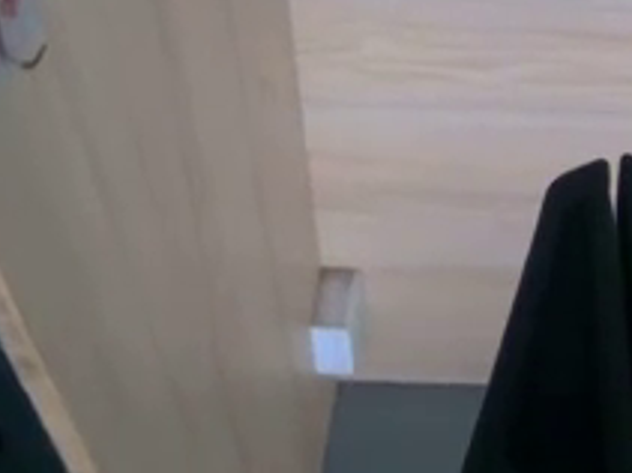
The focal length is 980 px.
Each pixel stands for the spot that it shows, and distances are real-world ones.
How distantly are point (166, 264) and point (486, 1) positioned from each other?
0.372 meters

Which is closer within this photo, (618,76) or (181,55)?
(181,55)

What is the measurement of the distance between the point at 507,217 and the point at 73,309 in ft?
1.910

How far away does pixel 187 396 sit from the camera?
0.616 meters

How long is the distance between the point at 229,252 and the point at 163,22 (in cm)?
19.2

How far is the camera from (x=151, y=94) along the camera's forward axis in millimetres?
539

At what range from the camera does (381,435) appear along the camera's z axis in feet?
3.688

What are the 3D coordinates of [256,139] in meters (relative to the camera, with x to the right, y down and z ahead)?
(-0.043, -0.070, 0.753)

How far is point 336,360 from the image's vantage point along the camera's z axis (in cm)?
101.8

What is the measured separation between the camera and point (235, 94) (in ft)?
2.267

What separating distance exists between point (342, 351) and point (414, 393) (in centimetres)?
17.5

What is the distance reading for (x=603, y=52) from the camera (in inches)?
32.04

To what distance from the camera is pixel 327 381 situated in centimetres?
110.3

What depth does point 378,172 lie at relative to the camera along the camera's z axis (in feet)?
3.091

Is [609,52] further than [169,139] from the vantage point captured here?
Yes

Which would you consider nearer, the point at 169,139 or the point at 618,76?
the point at 169,139

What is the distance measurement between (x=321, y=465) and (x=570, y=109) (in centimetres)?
48.1

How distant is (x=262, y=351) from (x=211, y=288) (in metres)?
0.150

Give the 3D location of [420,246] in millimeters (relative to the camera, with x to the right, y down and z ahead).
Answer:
(103, 13, 1008)

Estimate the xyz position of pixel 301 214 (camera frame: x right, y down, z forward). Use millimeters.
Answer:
(-14, -18, 915)

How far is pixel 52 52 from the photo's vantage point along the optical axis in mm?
432
